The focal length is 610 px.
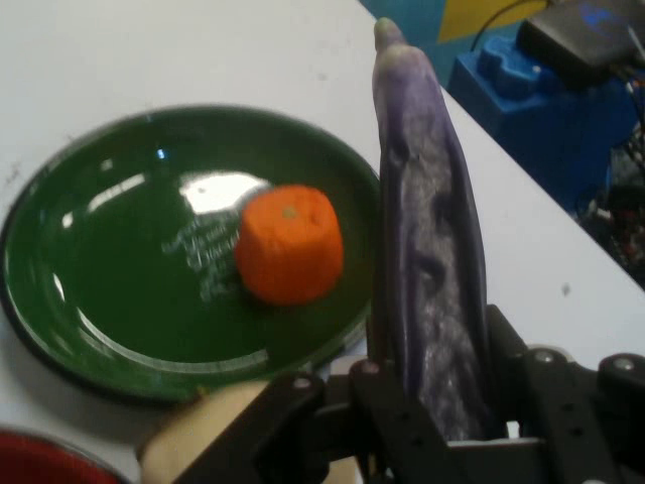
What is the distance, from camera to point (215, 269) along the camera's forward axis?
1.207ft

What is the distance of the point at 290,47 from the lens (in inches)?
20.81

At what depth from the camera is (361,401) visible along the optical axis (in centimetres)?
12.2

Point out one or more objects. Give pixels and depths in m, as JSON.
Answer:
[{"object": "green plate", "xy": [90, 273], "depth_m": 0.359}, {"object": "eggplant", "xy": [428, 253], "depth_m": 0.174}]

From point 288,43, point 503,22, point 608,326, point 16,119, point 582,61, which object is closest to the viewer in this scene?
point 608,326

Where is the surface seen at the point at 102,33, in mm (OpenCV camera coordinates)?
(-186, -175, 519)

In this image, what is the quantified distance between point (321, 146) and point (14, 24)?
1.001 feet

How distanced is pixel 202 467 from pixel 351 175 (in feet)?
1.00

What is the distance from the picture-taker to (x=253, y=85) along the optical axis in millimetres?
491

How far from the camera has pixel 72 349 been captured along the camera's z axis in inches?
12.17

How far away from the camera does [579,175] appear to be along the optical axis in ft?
3.60

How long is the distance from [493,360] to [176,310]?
0.749ft

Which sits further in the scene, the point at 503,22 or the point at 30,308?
the point at 503,22

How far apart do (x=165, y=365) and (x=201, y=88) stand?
0.24 m

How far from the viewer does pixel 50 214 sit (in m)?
0.37

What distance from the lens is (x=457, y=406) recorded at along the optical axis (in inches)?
6.14

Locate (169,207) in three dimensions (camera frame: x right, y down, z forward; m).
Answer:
(-0.100, -0.022, 0.397)

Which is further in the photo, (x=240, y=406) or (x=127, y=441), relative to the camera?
(x=127, y=441)
